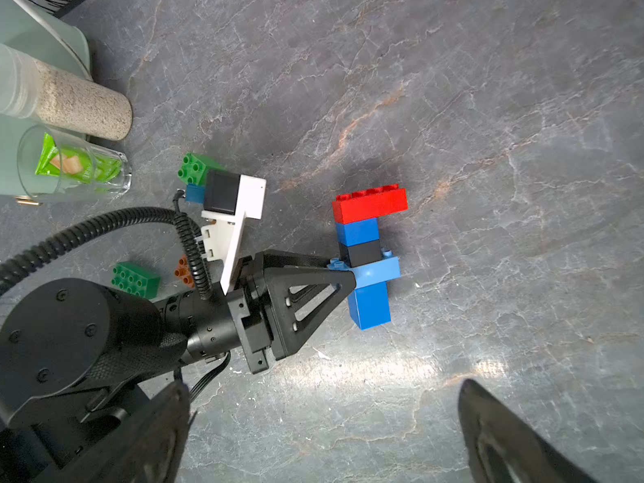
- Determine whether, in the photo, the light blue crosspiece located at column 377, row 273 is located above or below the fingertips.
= above
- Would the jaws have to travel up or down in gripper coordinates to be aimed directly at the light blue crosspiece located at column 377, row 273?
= down
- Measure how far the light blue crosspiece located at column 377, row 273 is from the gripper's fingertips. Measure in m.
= 0.168
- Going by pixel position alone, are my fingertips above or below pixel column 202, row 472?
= above
